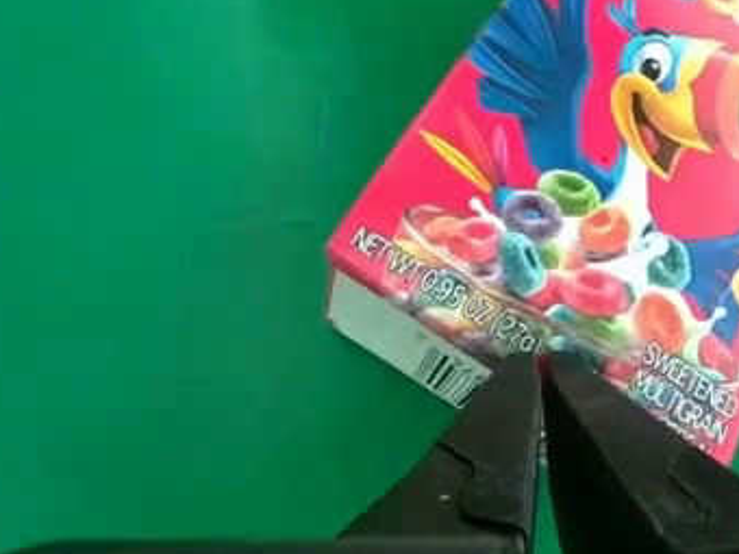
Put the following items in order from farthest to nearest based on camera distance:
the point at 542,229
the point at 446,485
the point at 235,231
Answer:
1. the point at 235,231
2. the point at 542,229
3. the point at 446,485

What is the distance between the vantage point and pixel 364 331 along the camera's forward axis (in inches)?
4.95

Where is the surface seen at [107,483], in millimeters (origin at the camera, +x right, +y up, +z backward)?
(-43, -34, -125)

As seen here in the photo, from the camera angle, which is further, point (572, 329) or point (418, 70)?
point (418, 70)

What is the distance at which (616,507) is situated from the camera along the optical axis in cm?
6.6

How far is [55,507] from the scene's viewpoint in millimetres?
124

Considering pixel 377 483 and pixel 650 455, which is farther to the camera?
pixel 377 483

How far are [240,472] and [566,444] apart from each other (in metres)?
0.063

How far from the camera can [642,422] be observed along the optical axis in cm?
7.7

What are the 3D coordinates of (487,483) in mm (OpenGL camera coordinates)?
(11, -20, -67)

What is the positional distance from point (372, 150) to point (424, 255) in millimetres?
42

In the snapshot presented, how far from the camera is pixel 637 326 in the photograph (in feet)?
0.342

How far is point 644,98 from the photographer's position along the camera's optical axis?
0.385 ft

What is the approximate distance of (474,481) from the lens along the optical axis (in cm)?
6.7

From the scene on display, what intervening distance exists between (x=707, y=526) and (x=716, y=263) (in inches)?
2.50

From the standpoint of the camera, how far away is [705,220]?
4.35 inches

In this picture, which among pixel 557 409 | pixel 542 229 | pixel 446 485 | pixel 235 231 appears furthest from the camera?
pixel 235 231

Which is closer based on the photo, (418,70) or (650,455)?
(650,455)

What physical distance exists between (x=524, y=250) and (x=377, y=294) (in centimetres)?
2.4

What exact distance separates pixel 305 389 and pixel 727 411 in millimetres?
72

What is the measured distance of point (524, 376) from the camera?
9.4 cm

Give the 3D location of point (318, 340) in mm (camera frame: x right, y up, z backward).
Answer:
(-9, -12, -133)

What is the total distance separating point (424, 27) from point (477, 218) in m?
0.061
